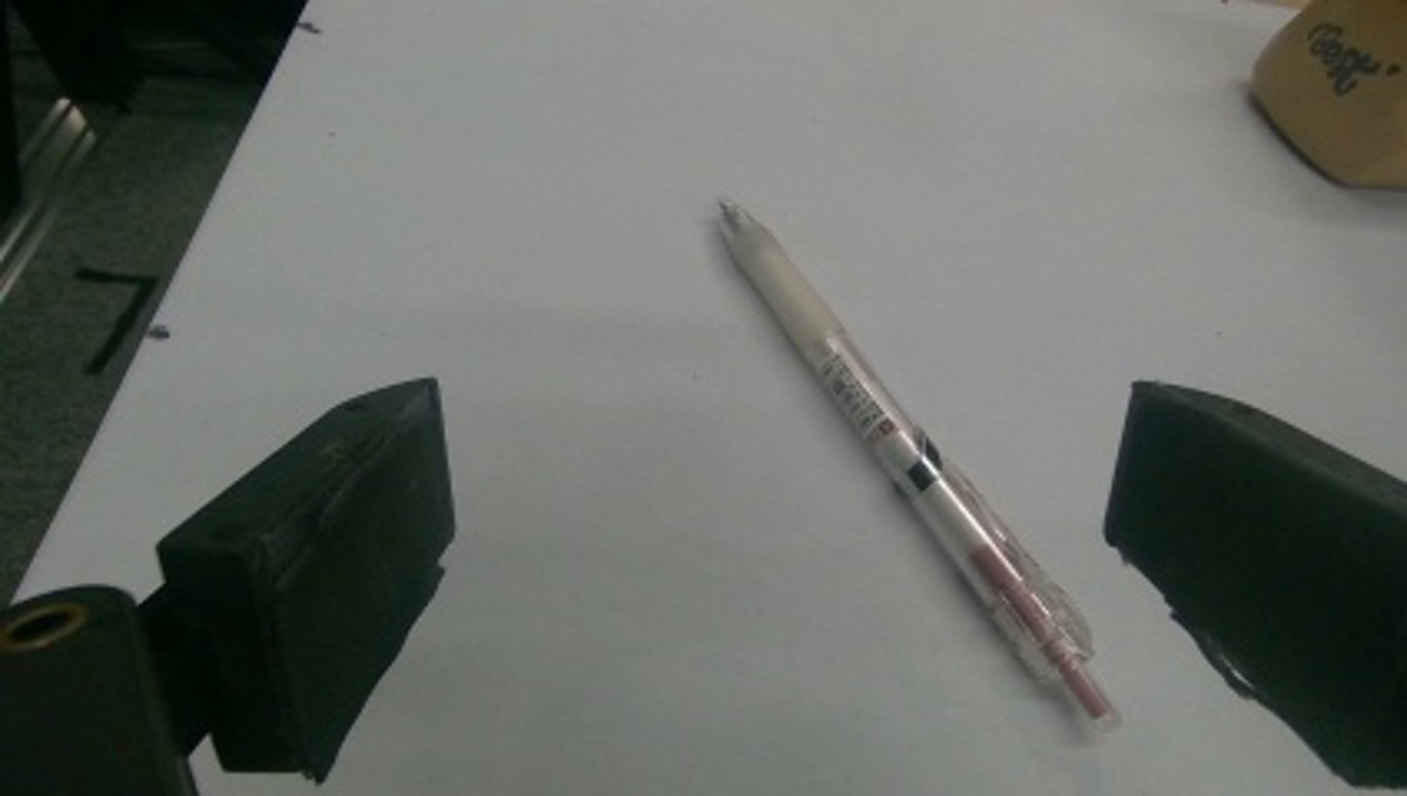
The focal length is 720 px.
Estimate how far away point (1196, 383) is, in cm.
20.4
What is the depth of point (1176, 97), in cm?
30.7
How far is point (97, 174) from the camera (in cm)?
105.0
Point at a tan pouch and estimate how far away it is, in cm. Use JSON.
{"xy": [1332, 67], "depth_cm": 26.8}
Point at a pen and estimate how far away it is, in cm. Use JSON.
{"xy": [1036, 618], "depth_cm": 14.2}
